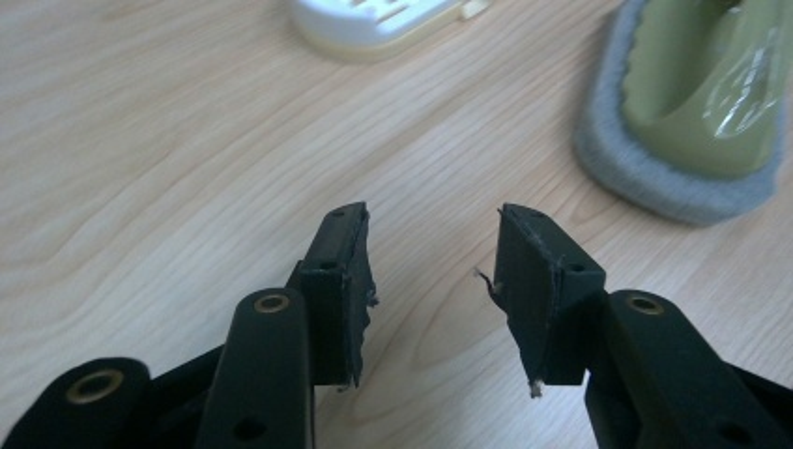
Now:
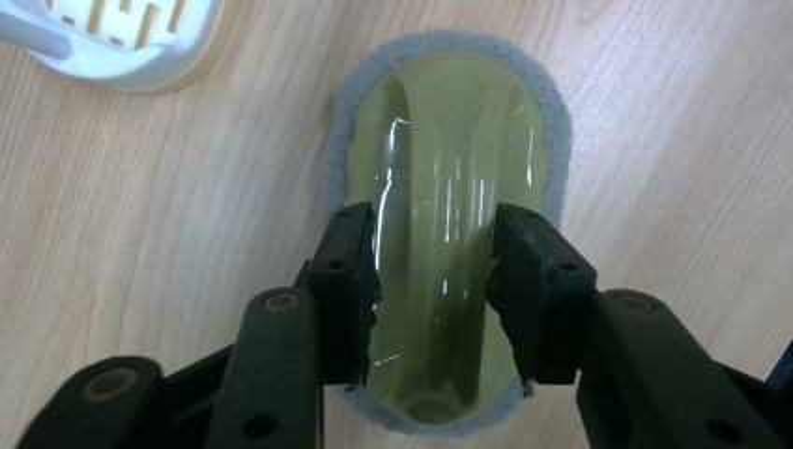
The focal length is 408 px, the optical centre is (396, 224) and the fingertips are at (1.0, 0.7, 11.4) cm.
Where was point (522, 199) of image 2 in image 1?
[602, 174]
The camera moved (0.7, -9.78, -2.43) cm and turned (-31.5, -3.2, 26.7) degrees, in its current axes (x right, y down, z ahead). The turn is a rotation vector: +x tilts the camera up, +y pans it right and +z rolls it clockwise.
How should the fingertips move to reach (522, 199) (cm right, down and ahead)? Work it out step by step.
In image 1: (602, 174)
Lens distortion: small
Corrected for the turn = (602, 174) rotated by (31.5, 3.2, -26.7) degrees = (584, -247)
Parallax in y = -247 − 199 = -446 px
Pixels from centre = -247 − 224 = -471 px
Depth = (focal length × move down − pixels from centre × move ahead) ÷ parallax = (408 × (-9.78) − (-471) × (-2.43)) ÷ (-446) = (-3990.24 − 1144.53) ÷ (-446) = -5134.77 ÷ (-446) = 11.5 cm
Right of the camera = (x − centre x) × depth ÷ focal length = (522 − 396) × 11.5 ÷ 408 = 3.6 cm
Down from the camera = (y − centre y) × depth ÷ focal length = (199 − 224) × 11.5 ÷ 408 = -0.7 cm
Offset = (right, down, depth) − fingertips = (3.6, -0.7, 11.5) − (1.0, 0.7, 11.4) = (2.6, -1.4, 0.1) cm
Between the fingers? maybe
